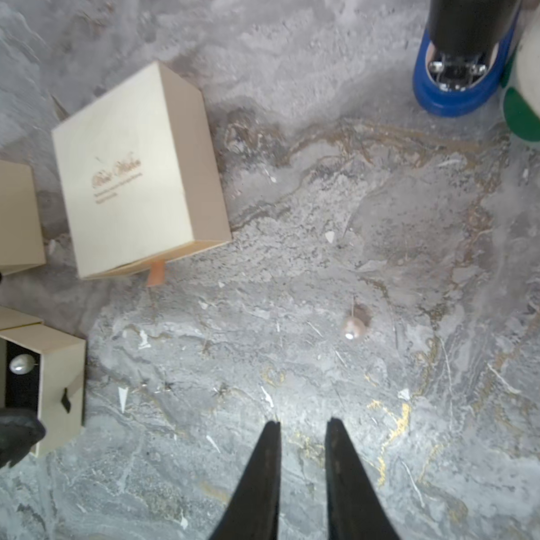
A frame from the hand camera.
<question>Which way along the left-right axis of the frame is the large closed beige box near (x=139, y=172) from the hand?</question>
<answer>left</answer>
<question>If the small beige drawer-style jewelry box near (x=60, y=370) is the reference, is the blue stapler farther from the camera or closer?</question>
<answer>closer</answer>
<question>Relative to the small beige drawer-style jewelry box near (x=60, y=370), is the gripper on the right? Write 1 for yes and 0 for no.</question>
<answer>1</answer>
